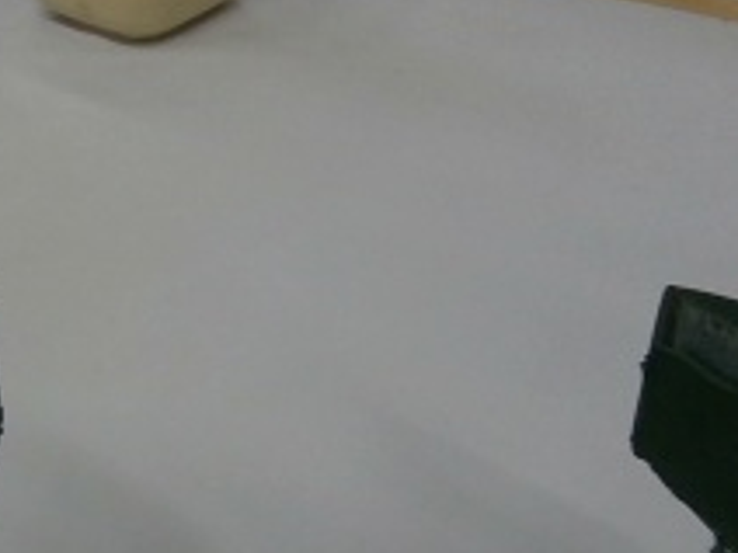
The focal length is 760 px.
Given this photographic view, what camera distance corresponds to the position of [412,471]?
17.7 centimetres

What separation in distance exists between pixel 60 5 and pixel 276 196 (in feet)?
0.553

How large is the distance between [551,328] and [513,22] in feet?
0.684

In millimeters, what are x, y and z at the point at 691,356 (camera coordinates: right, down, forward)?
(34, 9, 88)

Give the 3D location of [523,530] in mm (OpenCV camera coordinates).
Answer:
(32, 55, 170)

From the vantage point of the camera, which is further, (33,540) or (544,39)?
(544,39)

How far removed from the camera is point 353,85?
12.45 inches

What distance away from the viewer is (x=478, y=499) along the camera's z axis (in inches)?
6.86

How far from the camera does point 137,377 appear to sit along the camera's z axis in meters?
0.188

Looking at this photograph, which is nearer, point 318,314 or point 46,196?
point 318,314

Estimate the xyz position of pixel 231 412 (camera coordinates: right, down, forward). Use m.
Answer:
(-0.034, 0.033, 0.184)

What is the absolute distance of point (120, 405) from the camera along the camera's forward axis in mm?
181

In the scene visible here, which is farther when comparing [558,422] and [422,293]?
[422,293]

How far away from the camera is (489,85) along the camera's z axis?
324 millimetres

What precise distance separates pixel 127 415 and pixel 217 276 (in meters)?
0.055

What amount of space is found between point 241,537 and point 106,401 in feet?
0.166

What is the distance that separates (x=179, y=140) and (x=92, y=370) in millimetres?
114

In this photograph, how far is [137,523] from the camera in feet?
0.519

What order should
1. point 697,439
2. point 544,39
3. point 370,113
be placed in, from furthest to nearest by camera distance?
point 544,39, point 370,113, point 697,439

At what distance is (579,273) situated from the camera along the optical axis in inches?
9.32

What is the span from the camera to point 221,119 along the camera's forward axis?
28.8 centimetres

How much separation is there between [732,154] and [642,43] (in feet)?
0.312

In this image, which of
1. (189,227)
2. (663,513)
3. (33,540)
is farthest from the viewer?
(189,227)
